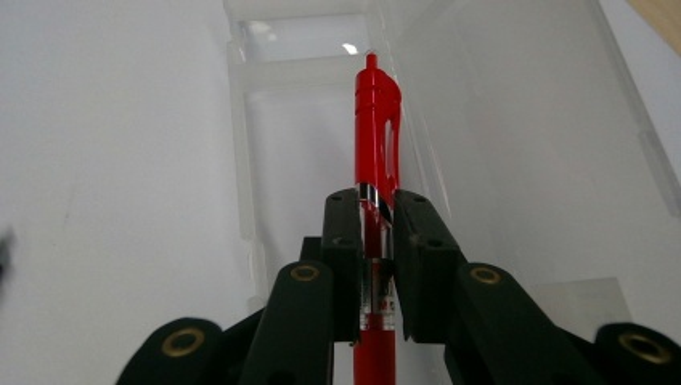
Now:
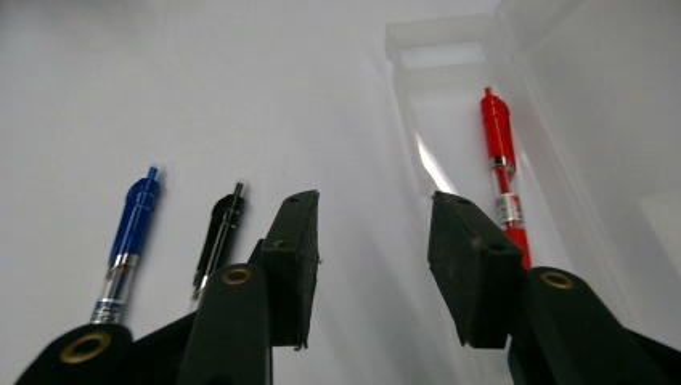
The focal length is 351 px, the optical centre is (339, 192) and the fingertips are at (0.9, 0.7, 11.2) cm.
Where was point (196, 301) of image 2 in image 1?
out of view
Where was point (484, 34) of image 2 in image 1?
[368, 6]
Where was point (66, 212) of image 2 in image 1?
out of view
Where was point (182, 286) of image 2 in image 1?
out of view
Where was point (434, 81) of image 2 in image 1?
[292, 74]
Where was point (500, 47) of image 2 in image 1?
[382, 29]
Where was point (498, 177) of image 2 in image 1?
[364, 223]
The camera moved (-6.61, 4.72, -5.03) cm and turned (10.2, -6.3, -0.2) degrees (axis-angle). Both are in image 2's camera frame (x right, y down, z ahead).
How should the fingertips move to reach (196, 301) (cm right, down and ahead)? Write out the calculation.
Same point in image 1: out of view, so can't triangulate
Estimated depth ≈ 17.2 cm
Right of the camera = (x − centre x) × depth / focal length = (196 − 339) × 17.2 / 351 = -7.0 cm
Down from the camera = (y − centre y) × depth / focal length = (301 − 192) × 17.2 / 351 = 5.3 cm
From the fingertips = (right, down, depth) − fingertips = (-7.0, 5.3, 17.2) − (0.9, 0.7, 11.2) = (-7.9, 4.6, 6.0) cm
Between the fingers? no
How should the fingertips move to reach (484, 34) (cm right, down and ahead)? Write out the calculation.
Same point in image 1: (368, 6)
Lens distortion: small
Without the rotation = (368, 6) rotated by (-10.2, 6.3, 0.2) degrees = (404, 78)
Shift in x = 404 − 484 = -80 px
Pixels from centre = 404 − 339 = 65 px
Depth = (focal length × move right − pixels from centre × move ahead) / shift = (351 × (-6.61) − 65 × (-5.03)) / (-80) = (-2320.11 − (-326.95)) / (-80) = -1993.16 / (-80) = 24.9 cm
Right of the camera = (x − centre x) × depth / focal length = (484 − 339) × 24.9 / 351 = 10.3 cm
Down from the camera = (y − centre y) × depth / focal length = (34 − 192) × 24.9 / 351 = -11.2 cm
From the fingertips = (right, down, depth) − fingertips = (10.3, -11.2, 24.9) − (0.9, 0.7, 11.2) = (9.4, -11.9, 13.7) cm
Between the fingers? no
